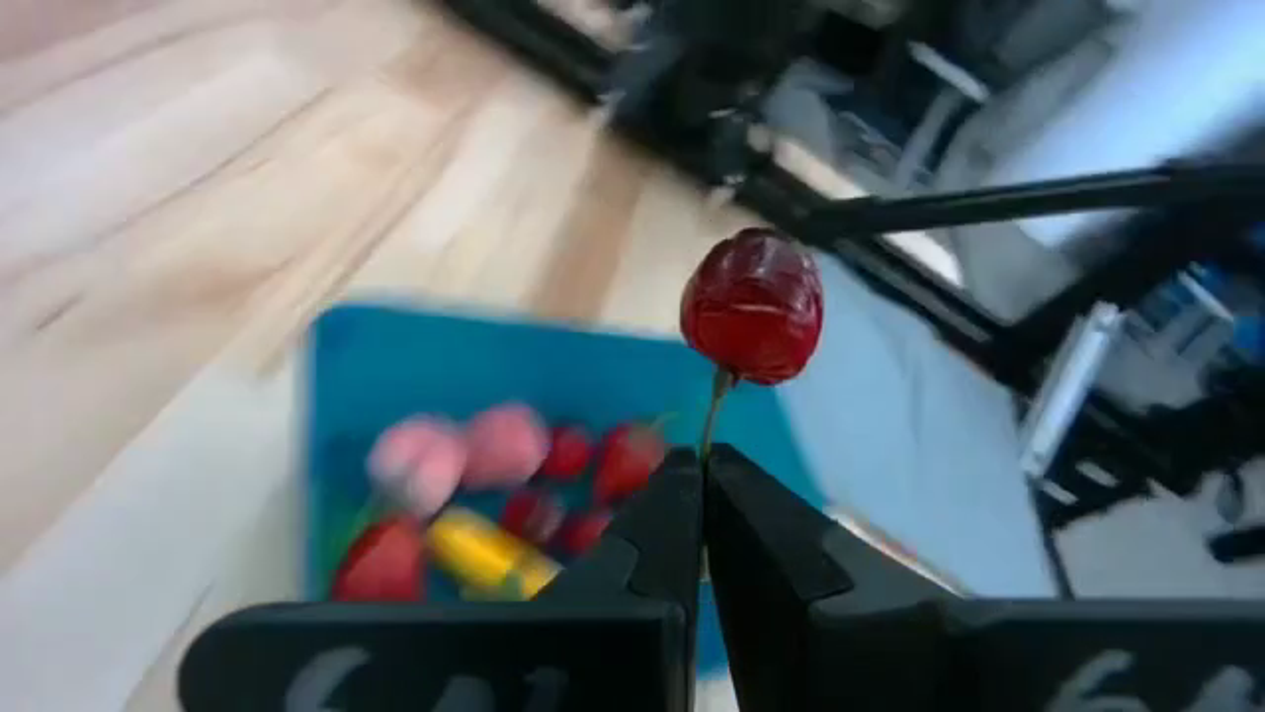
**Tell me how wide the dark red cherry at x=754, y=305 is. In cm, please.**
2.3

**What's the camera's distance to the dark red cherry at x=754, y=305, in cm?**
10.2

